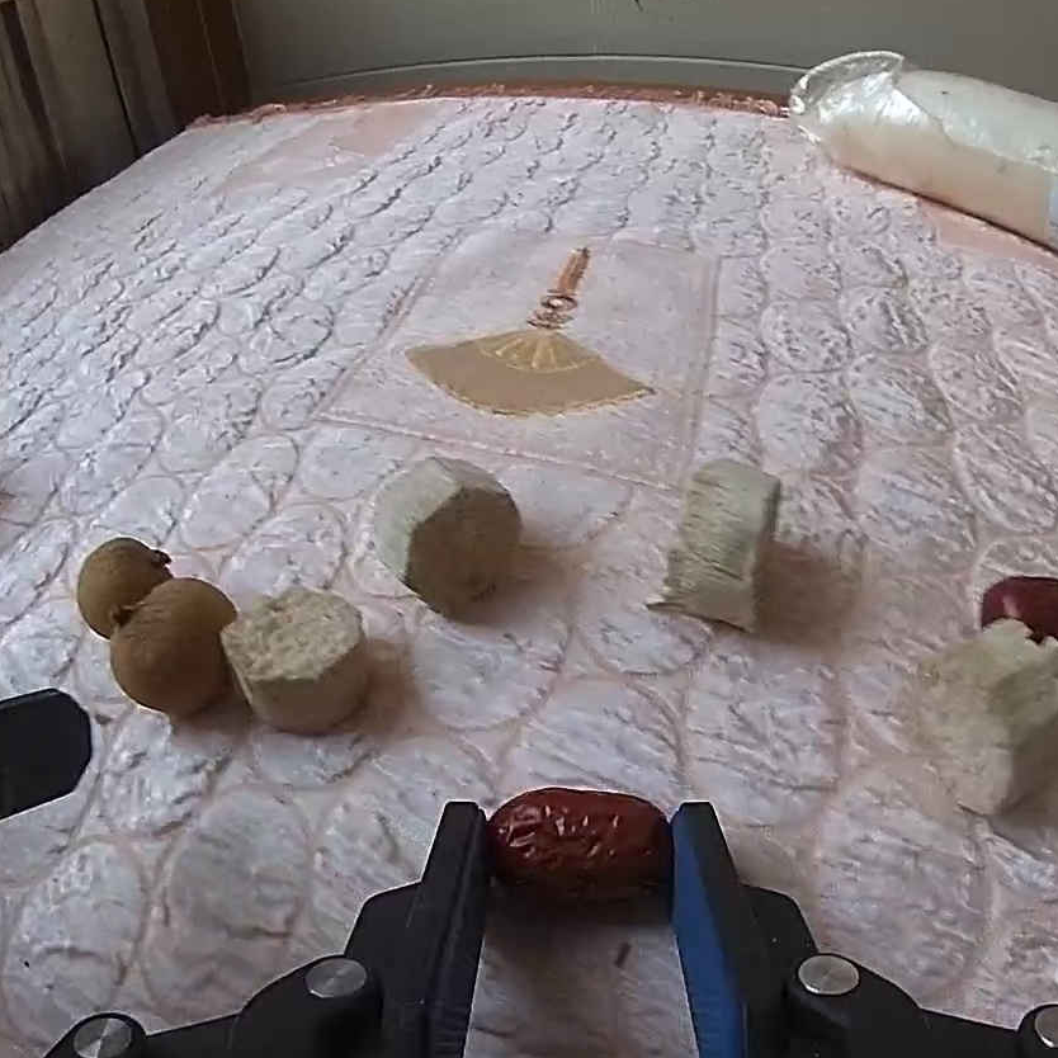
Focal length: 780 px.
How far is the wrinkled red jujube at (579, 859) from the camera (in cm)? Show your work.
Actual span ≈ 2.1 cm
Edges: (579, 789), (579, 919)
Span in pixels = 919 − 789 = 130 px
Depth = focal length × actual span ÷ span in pixels = 780 × 2.1 ÷ 130 = 12.6 cm
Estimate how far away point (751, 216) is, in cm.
28.6
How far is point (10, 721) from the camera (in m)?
0.104
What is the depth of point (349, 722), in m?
0.148
